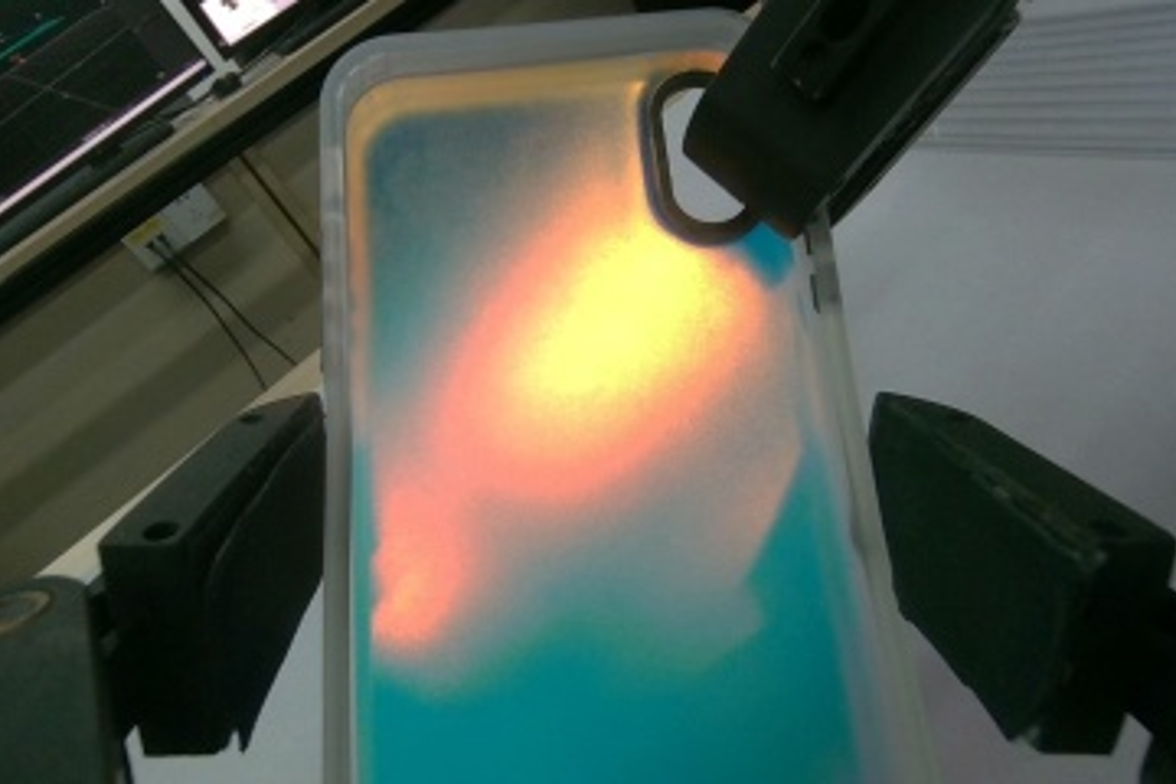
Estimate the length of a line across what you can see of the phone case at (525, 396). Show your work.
Physical span ≈ 6.9 cm
Edge pixels: (325, 396), (854, 396)
Apparent span = 854 − 325 = 529 px
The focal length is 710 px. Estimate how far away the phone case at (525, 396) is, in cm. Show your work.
Depth = focal length × physical span / apparent span = 710 × 6.9 / 529 = 9.3 cm
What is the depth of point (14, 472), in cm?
123.9
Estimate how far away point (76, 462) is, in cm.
128.4
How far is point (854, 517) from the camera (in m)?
0.090
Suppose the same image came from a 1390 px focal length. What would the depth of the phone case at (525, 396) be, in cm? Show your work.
Depth = focal length × physical span / apparent span = 1390 × 6.9 / 529 = 18.1 cm
